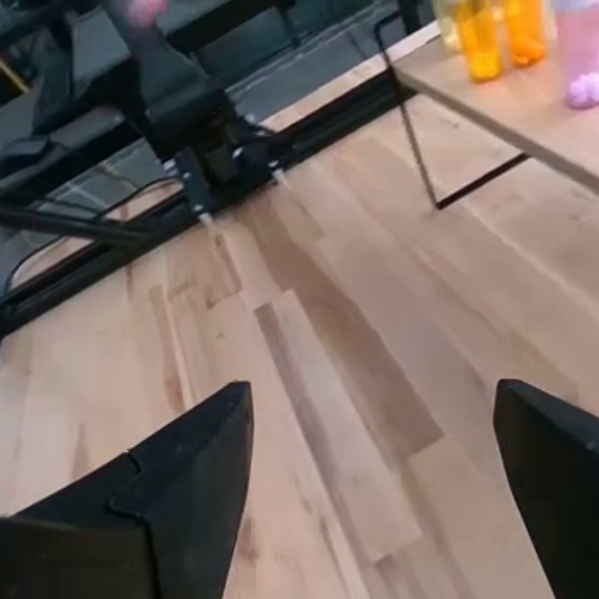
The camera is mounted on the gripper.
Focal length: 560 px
Along the gripper's forward direction, how far do the fingertips have left to the pink bottle? I need it in cm. Answer in a sentence.

For the fingertips to be even with the pink bottle, the arm must advance 21.3 cm.

Gripper needs to go left or right to reach the pink bottle? Answer in a sentence.

To center on the pink bottle, the arm must translate right.

